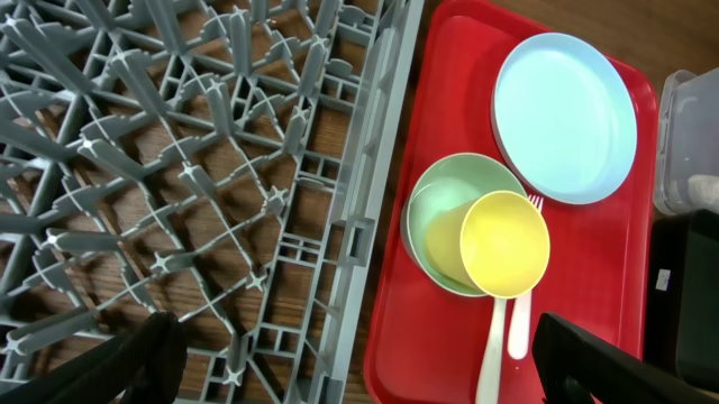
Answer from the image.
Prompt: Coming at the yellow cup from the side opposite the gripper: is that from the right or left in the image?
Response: right

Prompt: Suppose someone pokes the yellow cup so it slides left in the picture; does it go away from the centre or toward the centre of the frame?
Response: toward the centre

